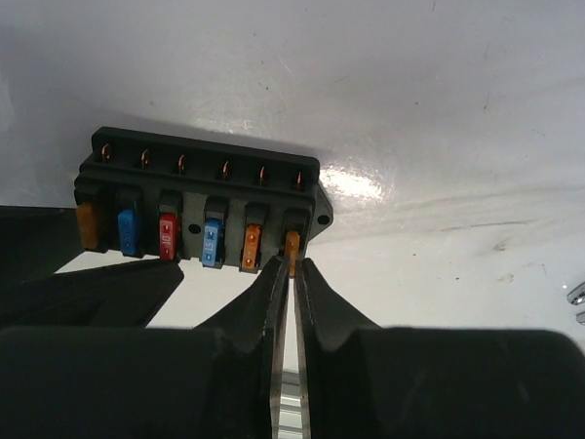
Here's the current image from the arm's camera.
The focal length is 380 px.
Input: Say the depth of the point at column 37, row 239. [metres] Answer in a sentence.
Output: The z-distance from the camera to the point at column 37, row 239 is 0.163 meters.
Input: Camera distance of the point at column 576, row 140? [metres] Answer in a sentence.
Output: The camera is separated from the point at column 576, row 140 by 0.153 meters.
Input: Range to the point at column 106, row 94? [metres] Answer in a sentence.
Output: The picture puts the point at column 106, row 94 at a depth of 0.154 meters.
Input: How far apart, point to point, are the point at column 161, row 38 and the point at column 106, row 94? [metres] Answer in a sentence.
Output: From the point at column 161, row 38 to the point at column 106, row 94 it is 0.034 meters.
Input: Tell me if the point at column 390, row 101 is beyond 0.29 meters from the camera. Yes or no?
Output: no
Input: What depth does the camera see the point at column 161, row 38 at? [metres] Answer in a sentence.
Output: From the viewpoint of this photo, the point at column 161, row 38 is 0.140 meters away.
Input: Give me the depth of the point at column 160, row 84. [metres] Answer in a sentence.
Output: The point at column 160, row 84 lies at roughly 0.150 meters from the camera.
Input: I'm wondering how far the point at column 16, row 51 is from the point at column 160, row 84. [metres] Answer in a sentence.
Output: The distance separating the point at column 160, row 84 and the point at column 16, row 51 is roughly 0.055 meters.
